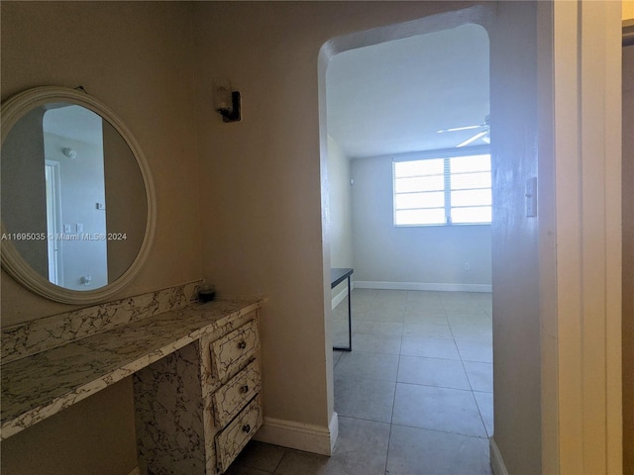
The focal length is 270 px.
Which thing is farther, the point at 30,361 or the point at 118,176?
the point at 118,176

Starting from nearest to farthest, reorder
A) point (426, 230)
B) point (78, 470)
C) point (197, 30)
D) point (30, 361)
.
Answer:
point (30, 361) < point (78, 470) < point (197, 30) < point (426, 230)

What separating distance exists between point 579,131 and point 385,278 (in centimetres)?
484

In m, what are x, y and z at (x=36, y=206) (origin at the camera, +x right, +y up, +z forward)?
(-0.95, 0.11, 0.91)

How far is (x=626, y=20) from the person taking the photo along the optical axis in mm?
723

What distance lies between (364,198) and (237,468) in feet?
15.4

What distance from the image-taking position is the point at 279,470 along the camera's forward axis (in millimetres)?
1312

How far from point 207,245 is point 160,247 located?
0.27 metres

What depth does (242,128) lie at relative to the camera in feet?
4.89

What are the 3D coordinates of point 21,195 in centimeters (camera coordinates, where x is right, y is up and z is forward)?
(-97, 14, 88)

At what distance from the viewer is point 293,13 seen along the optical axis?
1395mm

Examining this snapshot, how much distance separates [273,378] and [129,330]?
2.51 ft

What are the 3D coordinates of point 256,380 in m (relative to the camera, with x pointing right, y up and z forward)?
(-0.32, -0.76, 1.43)

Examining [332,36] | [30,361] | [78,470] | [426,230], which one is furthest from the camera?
[426,230]

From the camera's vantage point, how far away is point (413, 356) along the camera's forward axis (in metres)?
2.42

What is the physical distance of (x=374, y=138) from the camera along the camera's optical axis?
13.6 ft

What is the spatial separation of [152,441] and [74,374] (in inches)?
26.7

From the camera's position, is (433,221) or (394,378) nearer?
(394,378)

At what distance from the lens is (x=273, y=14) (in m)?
1.43

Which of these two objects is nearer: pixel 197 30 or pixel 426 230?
pixel 197 30

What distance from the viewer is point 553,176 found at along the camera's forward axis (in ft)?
2.14

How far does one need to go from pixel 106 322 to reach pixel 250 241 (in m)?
0.71

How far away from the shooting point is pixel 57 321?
96cm
